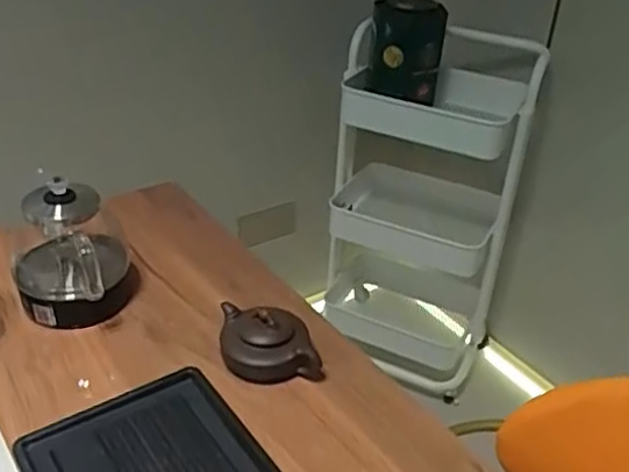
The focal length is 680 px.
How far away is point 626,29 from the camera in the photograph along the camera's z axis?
5.678 feet

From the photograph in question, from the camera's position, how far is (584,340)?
2.121m

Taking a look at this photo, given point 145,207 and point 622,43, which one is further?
point 622,43

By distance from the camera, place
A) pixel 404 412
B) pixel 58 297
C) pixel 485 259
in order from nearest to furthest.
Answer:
pixel 404 412 < pixel 58 297 < pixel 485 259

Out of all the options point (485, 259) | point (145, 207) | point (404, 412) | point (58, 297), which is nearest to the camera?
point (404, 412)

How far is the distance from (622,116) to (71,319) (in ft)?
5.142

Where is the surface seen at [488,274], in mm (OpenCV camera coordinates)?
(463, 103, 1815)

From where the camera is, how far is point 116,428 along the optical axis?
0.754 metres

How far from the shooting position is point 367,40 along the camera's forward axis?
5.502 feet

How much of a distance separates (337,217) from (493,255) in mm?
412

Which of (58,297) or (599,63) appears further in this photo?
(599,63)

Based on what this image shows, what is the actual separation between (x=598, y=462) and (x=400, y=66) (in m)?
1.071

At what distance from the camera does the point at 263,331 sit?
0.810 metres

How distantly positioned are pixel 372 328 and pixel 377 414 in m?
1.138

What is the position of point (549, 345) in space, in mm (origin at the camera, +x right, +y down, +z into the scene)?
(748, 350, 2180)

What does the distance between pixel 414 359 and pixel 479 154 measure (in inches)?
24.42

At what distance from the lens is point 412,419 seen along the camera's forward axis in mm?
774

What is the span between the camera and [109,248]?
94.0 centimetres

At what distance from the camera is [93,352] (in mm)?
908

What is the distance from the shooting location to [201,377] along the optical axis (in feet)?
2.652

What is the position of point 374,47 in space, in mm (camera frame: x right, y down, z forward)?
(146, -456, 1652)

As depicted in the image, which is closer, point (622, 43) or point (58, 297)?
point (58, 297)

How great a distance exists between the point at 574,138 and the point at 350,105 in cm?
67.2
